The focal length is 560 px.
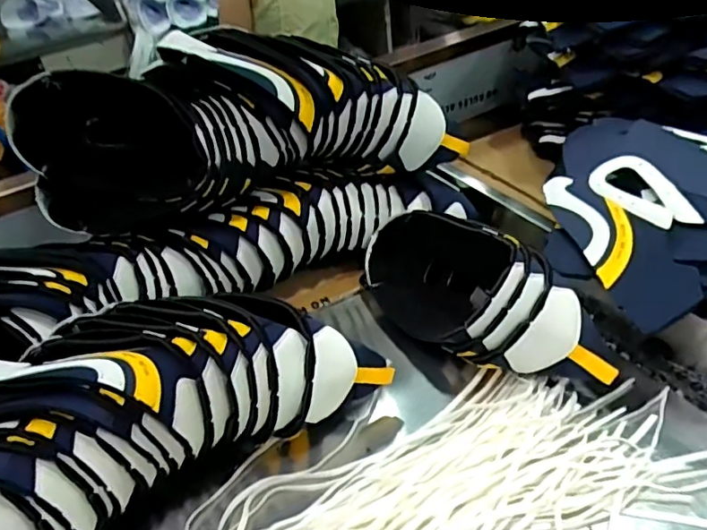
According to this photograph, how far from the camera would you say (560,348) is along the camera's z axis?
54.0 cm

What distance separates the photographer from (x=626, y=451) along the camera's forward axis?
1.661 ft

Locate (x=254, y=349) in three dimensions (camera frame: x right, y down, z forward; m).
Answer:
(-0.091, 0.077, 0.508)

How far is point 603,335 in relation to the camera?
2.061 ft

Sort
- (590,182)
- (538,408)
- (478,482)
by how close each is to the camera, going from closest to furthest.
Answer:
(478,482), (538,408), (590,182)

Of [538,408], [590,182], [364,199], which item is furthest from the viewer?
[364,199]

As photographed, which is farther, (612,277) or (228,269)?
(228,269)

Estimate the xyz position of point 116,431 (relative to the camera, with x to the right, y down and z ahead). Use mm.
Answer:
(-197, 138, 462)

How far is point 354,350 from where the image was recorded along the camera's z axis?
0.557 m

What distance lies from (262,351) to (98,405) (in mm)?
143

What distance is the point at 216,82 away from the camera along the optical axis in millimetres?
653

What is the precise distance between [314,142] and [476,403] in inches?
14.17

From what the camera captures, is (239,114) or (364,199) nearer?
(239,114)

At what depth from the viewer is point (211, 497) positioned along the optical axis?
20.85 inches

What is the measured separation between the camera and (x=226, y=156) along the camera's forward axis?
0.649 m

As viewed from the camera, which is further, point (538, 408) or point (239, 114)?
point (239, 114)

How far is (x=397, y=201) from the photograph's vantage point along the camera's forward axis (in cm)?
73.4

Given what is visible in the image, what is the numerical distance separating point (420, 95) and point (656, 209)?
0.988 feet

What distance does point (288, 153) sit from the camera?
2.311ft

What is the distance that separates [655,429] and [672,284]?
0.137 metres

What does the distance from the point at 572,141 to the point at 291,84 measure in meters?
0.344

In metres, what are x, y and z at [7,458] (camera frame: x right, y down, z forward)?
(-0.281, 0.158, 0.451)

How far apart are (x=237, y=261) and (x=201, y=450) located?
0.794 feet
